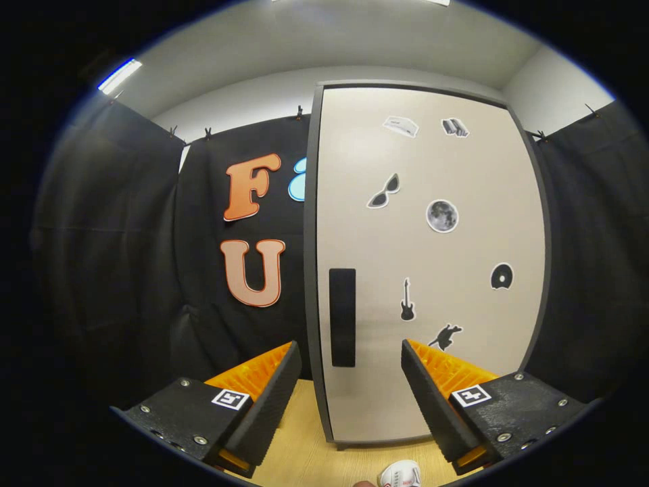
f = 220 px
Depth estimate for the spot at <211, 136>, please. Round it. Depth: 38 inches.
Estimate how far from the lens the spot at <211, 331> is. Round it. It's 33 inches away.
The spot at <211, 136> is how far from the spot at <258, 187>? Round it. Roughly 22 inches.
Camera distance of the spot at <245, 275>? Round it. That's 34 inches.
